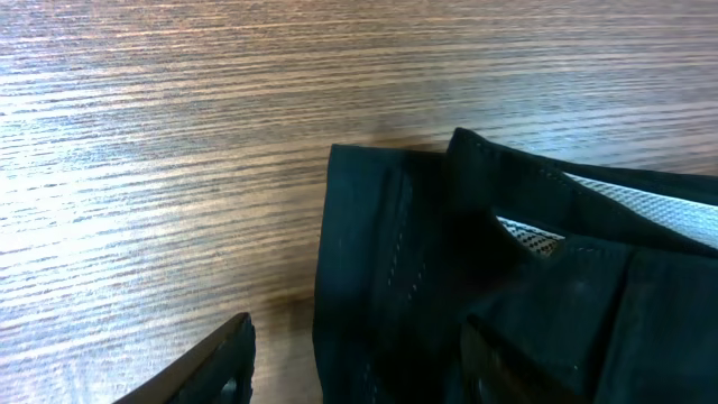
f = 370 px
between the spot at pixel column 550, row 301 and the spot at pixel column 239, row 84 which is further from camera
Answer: the spot at pixel column 550, row 301
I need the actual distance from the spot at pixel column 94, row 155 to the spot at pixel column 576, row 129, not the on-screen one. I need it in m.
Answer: 0.150 meters
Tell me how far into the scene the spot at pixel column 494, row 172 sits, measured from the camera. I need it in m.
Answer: 0.117 meters
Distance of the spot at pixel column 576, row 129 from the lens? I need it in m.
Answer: 0.127 meters
